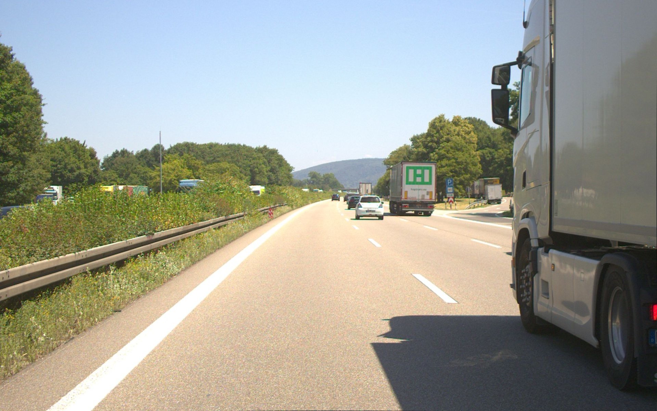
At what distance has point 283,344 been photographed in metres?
11.9

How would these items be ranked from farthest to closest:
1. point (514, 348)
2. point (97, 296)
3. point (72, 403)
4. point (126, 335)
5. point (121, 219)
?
point (121, 219)
point (97, 296)
point (126, 335)
point (514, 348)
point (72, 403)

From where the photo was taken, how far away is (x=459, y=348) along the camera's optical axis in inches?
461

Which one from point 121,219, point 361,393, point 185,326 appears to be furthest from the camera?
point 121,219

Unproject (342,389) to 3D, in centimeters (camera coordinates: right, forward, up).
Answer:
(12, 912, -146)

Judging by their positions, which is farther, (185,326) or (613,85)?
(185,326)

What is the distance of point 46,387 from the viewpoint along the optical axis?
30.1ft

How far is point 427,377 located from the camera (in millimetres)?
9836

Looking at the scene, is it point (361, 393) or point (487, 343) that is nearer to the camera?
point (361, 393)

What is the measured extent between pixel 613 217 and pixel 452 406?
6.76ft

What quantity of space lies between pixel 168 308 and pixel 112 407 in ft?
23.4

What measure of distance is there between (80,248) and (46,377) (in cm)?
595

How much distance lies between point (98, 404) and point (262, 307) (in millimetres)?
7153

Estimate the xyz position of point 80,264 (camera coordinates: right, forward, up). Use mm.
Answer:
(-3211, 15339, -827)

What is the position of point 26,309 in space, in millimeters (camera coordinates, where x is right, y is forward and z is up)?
(-3443, 13462, -1232)

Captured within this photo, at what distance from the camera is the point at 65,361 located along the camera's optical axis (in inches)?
415

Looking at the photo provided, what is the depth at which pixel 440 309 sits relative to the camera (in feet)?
51.0

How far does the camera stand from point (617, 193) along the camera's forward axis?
9064mm

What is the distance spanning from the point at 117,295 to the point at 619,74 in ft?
28.2

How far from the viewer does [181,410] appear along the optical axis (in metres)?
8.22

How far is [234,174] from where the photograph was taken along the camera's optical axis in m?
55.1

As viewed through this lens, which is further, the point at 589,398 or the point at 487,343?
the point at 487,343

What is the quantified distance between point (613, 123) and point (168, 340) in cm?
521
